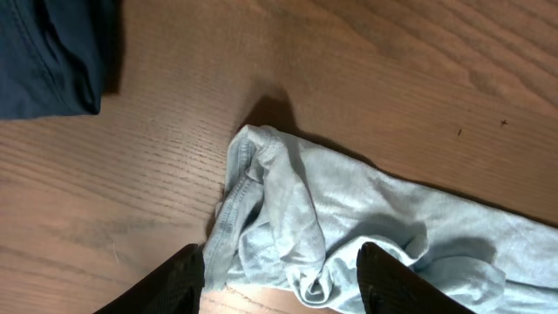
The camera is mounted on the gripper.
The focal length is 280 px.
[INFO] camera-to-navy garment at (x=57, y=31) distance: 166 mm
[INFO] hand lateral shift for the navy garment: 132 mm to the left
